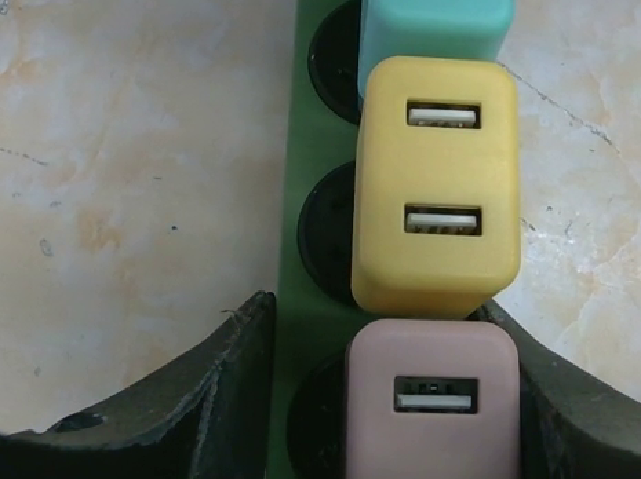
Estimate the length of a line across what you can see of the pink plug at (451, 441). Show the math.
Actual span ≈ 2.6 cm
Opposite edges: (342, 441), (520, 441)
Apparent span = 520 - 342 = 178 px
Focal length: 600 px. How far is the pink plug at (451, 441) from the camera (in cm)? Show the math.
Depth = focal length × actual span / apparent span = 600 × 2.6 / 178 = 8.8 cm
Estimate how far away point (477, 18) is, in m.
0.100
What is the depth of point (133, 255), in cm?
17.1
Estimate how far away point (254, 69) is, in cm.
19.0
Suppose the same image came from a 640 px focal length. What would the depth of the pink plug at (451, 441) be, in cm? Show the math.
Depth = focal length × actual span / apparent span = 640 × 2.6 / 178 = 9.3 cm
